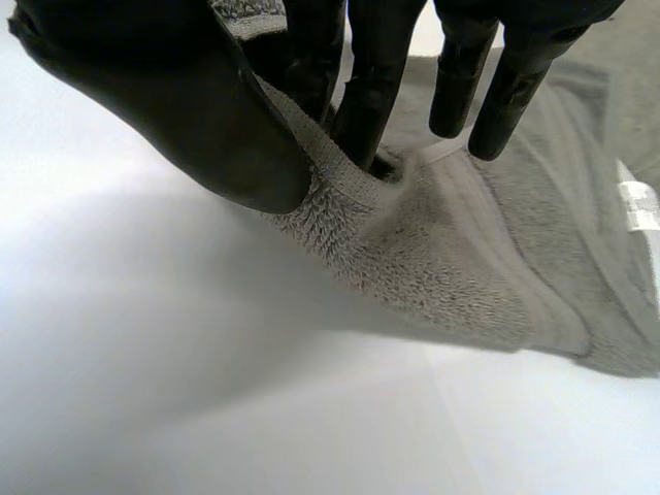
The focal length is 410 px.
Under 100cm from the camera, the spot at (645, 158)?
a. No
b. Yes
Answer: b
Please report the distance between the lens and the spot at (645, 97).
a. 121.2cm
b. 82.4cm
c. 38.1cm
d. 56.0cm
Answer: d
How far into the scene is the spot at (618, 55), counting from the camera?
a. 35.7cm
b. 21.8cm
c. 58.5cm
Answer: c
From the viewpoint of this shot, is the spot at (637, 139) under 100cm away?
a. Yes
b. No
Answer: a
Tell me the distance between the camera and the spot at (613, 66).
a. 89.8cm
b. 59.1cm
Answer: b
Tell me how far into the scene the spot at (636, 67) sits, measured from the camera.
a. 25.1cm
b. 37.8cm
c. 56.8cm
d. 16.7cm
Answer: c
